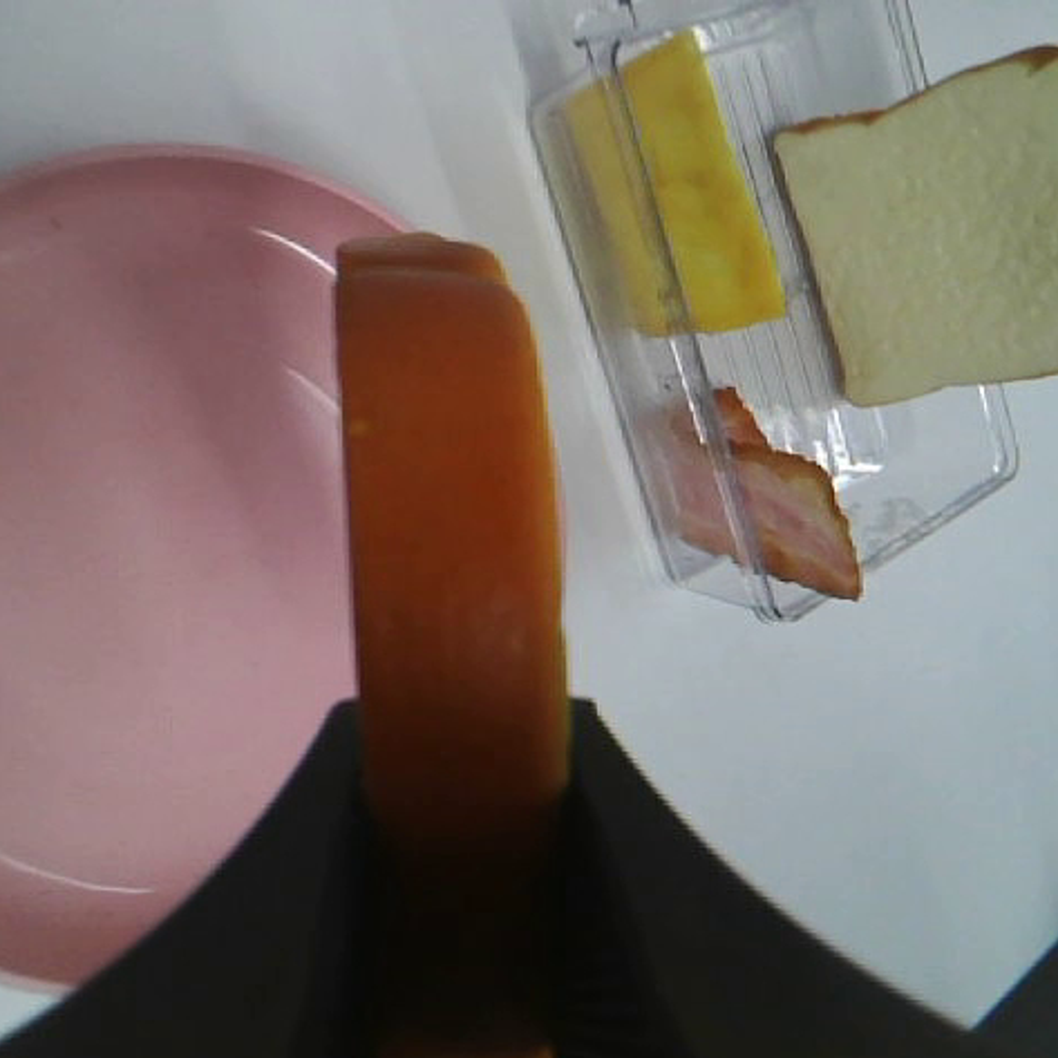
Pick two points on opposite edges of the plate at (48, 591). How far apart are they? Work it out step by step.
True span ≈ 19.1 cm
Edges: (14, 971), (89, 153)
Apparent span = sqrt((89 - 14)^2 + (971 - 153)^2) = 821 px
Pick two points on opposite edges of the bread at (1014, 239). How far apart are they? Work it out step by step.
True span ≈ 9.9 cm
Edges: (967, 72), (1052, 371)
Apparent span = sqrt((1052 - 967)^2 + (371 - 72)^2) = 311 px
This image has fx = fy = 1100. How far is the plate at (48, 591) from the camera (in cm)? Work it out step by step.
Distance = focal length * true span / apparent span = 1100 * 19.1 / 821 = 25.6 cm
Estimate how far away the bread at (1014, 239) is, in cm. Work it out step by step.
Distance = focal length * true span / apparent span = 1100 * 9.9 / 311 = 35.0 cm
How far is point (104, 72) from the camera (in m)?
0.295
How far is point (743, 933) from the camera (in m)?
0.074
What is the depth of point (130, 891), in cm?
28.8
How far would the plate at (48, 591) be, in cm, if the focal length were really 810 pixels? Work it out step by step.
Distance = focal length * true span / apparent span = 810 * 19.1 / 821 = 18.8 cm
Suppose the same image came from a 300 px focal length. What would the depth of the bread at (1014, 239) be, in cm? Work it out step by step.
Distance = focal length * true span / apparent span = 300 * 9.9 / 311 = 9.5 cm
